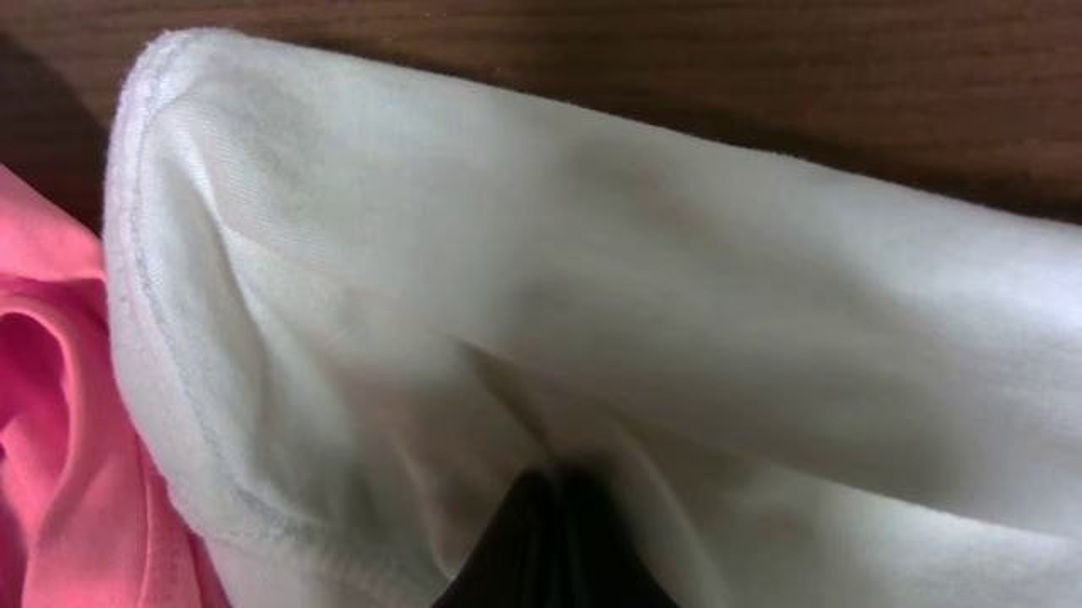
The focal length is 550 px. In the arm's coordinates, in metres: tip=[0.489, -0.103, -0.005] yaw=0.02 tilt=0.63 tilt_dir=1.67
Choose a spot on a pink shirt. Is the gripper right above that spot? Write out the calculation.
Pink shirt: at (98, 548)
Going straight down, the gripper lands at: (540, 496)
Error right in the image ≈ -0.072 m
Error up in the image ≈ -0.008 m
Image right, in the arm's axes = (cos(yaw), sin(yaw)) = (cos(0.02), sin(0.02)) = (1.000, 0.020)
Image up, in the arm's axes = (-sin(yaw), cos(yaw)) = (-0.020, 1.000)
Move = error right · image right + error up · image up = -0.072 · (1.000, 0.020) + (-0.008) · (-0.020, 1.000) = (-0.072, -0.009) m
Goal = tip + move = (0.489, -0.103) + (-0.072, -0.009) = (0.417, -0.112) m
Distance to move = √((-0.072)² + (-0.009)²) = 0.073 m
Lined up (within 0.02 m)? 0.073 ≥ 0.02, so no
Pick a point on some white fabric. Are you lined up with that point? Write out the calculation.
White fabric: at (464, 281)
Going straight down, the gripper lands at: (540, 496)
Error right in the image ≈ -0.015 m
Error up in the image ≈ 0.039 m
Image right, in the arm's axes = (cos(yaw), sin(yaw)) = (cos(0.02), sin(0.02)) = (1.000, 0.020)
Image up, in the arm's axes = (-sin(yaw), cos(yaw)) = (-0.020, 1.000)
Move = error right · image right + error up · image up = -0.015 · (1.000, 0.020) + 0.039 · (-0.020, 1.000) = (-0.016, 0.039) m
Goal = tip + move = (0.489, -0.103) + (-0.016, 0.039) = (0.473, -0.064) m
Distance to move = √((-0.016)² + 0.039²) = 0.042 m
Lined up (within 0.02 m)? 0.042 ≥ 0.02, so no
